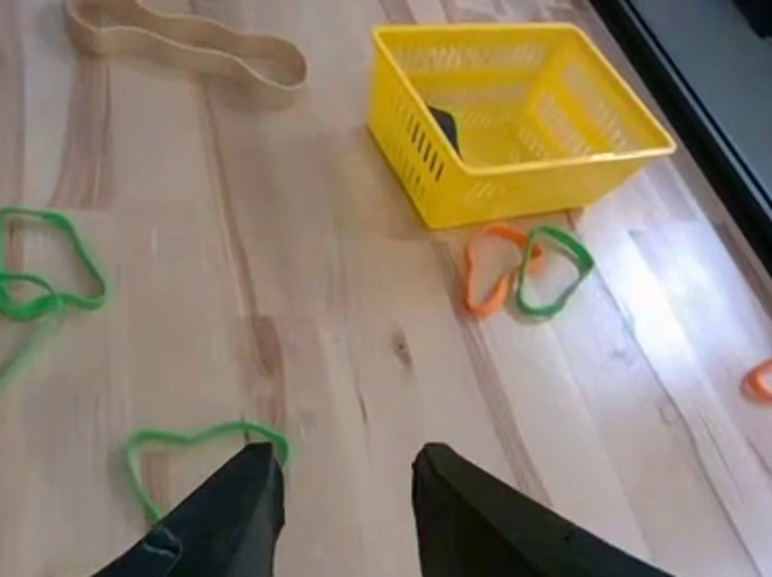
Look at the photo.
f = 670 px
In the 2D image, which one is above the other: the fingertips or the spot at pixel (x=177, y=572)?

the fingertips

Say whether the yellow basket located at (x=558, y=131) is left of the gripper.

no

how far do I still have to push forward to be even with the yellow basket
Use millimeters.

359mm

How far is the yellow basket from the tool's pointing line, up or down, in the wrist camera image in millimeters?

45mm up

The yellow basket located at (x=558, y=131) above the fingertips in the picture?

yes

